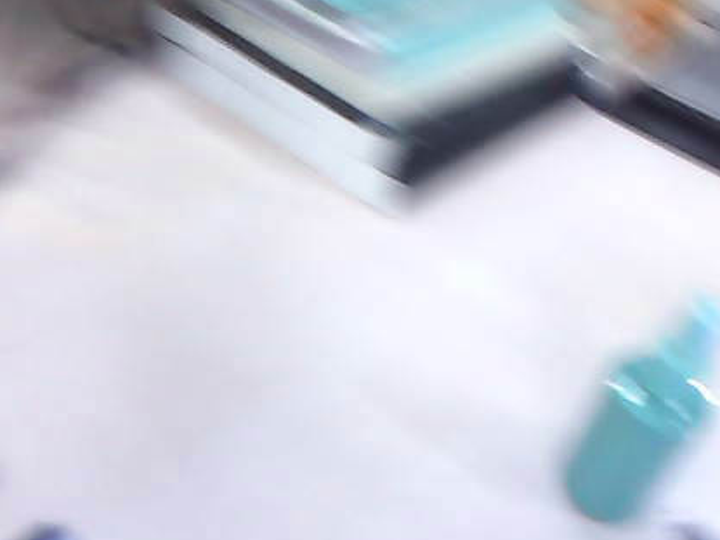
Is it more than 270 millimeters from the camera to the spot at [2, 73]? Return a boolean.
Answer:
True
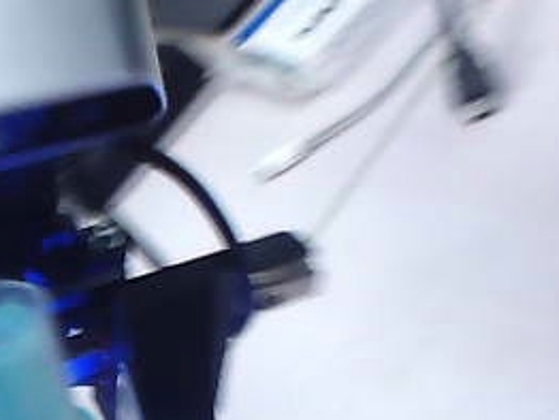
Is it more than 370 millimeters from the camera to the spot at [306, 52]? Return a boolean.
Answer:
True
